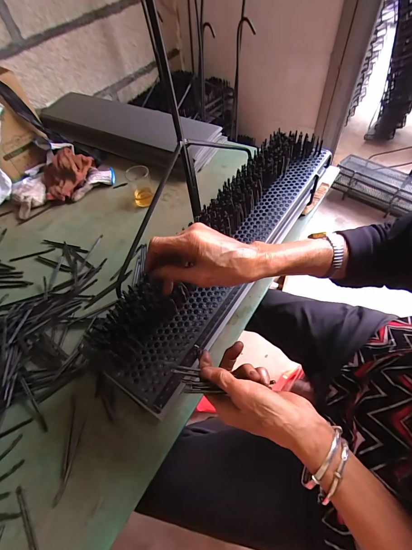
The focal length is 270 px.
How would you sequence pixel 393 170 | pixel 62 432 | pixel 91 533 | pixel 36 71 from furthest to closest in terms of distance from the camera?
pixel 393 170
pixel 36 71
pixel 62 432
pixel 91 533

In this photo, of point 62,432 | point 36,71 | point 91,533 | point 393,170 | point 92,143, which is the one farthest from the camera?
point 393,170

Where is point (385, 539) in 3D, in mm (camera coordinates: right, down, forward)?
(144, 211, 216)

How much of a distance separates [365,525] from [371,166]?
1.571m

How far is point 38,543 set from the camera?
339 mm

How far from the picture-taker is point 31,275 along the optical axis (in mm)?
595

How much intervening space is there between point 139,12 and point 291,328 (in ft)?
4.618

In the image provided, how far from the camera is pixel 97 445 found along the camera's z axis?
394mm

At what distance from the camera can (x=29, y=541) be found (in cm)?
34.0

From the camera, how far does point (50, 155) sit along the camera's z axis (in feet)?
2.533

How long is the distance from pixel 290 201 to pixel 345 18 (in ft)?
2.880

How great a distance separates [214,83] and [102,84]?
0.521 metres

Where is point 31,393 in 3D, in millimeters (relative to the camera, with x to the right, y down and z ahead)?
(-283, 191, 439)

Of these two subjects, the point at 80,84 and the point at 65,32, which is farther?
the point at 80,84

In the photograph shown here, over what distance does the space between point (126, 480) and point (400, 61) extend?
7.147 feet

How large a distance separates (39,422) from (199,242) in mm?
386

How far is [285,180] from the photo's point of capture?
549 mm

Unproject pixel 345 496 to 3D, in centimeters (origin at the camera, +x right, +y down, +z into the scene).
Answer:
(12.0, 19.0, 23.1)

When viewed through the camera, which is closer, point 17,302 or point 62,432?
point 62,432

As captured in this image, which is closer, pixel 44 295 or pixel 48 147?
pixel 44 295

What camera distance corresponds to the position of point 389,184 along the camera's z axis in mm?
1353

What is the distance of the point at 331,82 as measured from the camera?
1092 mm

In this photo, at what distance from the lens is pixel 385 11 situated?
1.495 meters
